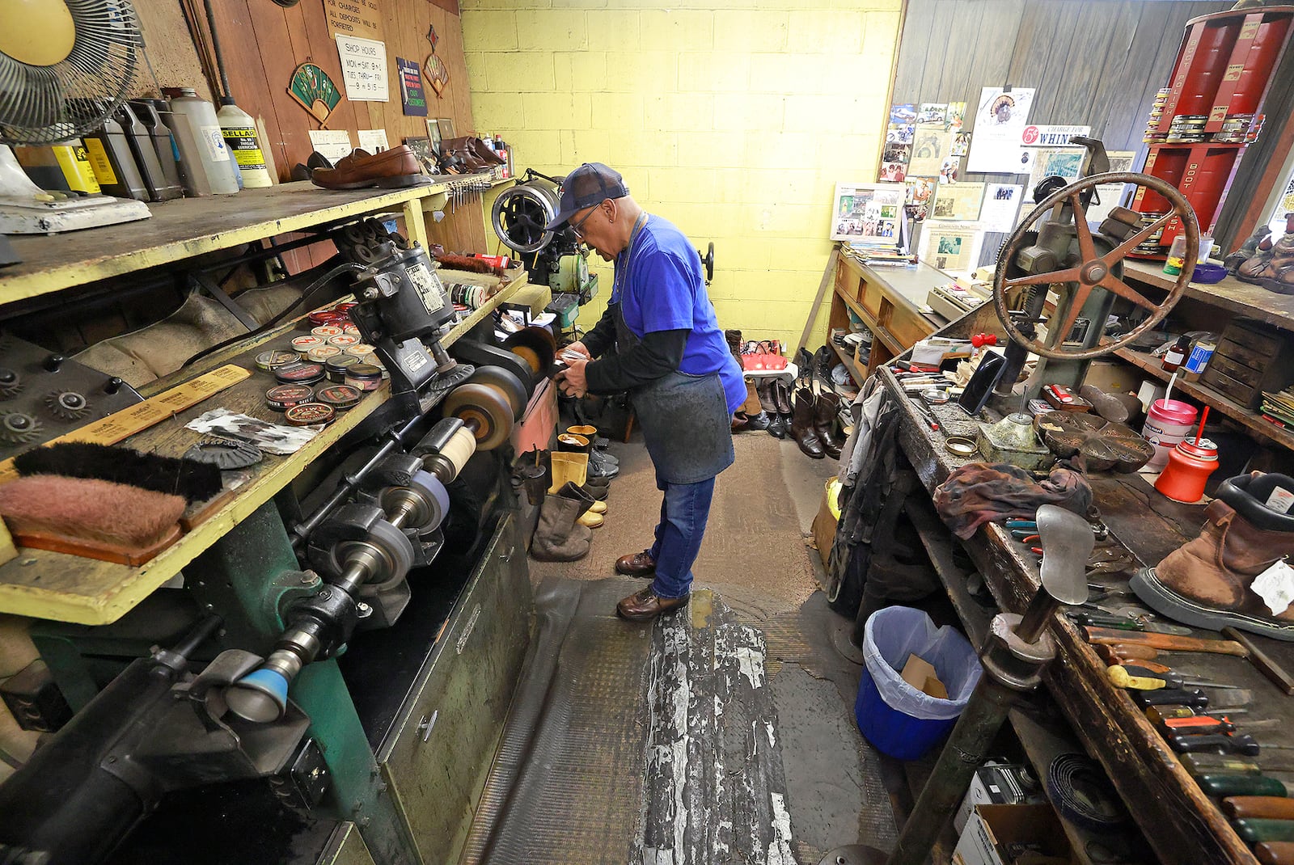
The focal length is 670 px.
> between the black bristle brush at (122, 468) and the folded cloth at (1006, 495) which is further from camera
The folded cloth
> Does the large spoked handwheel at (1091, 267) have a width larger than 0.7 metres? Answer yes or no.
No
> The black bristle brush at (122, 468) is how far from the folded cloth at (1006, 495) (m)?
1.138 metres
